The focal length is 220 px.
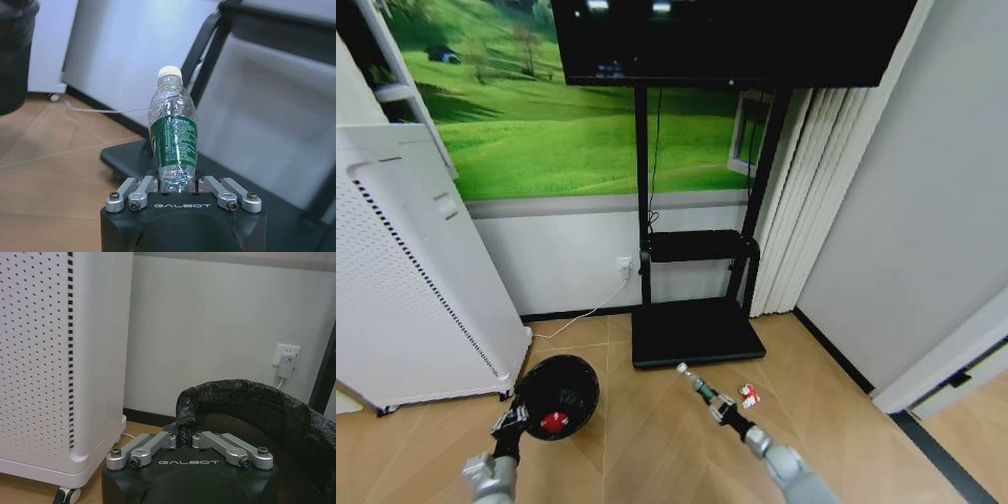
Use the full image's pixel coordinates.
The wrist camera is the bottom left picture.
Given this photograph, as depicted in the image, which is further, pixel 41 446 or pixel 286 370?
pixel 286 370

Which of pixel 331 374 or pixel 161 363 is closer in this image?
pixel 331 374

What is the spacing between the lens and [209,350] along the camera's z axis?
33.85 inches

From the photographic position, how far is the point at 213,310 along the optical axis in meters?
0.816

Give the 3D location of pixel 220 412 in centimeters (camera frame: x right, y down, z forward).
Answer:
(6.5, 4.3, 27.1)

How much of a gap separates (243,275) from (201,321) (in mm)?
213

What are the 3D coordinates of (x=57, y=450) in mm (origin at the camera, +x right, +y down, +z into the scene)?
(-255, 168, 505)

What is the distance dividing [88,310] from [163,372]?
513 mm

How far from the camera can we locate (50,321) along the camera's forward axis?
42.4 cm

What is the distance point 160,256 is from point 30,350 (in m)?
0.579

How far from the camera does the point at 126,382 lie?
959 mm

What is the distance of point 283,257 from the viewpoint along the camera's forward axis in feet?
2.403

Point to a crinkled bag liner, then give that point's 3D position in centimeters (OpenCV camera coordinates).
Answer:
(248, 395), at (9.7, 2.1, 26.5)

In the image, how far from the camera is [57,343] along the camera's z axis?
434 millimetres

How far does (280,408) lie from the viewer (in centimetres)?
26.4

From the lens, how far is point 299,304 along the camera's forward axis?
0.760 m

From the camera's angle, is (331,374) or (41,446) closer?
(41,446)

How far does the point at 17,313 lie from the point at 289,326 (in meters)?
0.818
